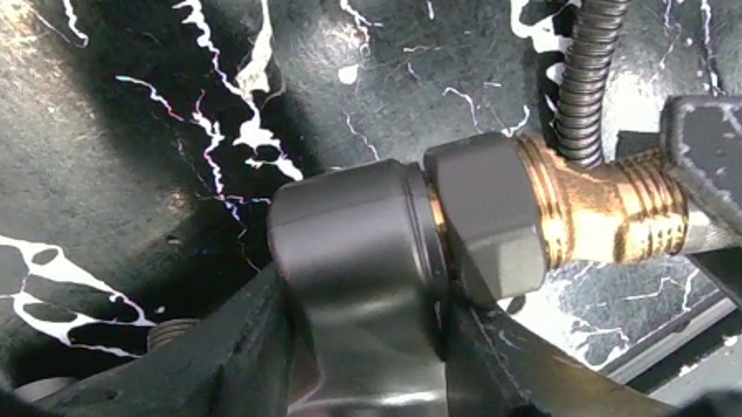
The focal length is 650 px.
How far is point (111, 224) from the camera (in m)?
0.178
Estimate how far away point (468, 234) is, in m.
0.119
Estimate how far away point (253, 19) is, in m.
0.163
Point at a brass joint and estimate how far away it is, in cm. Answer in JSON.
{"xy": [622, 212], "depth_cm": 11.6}
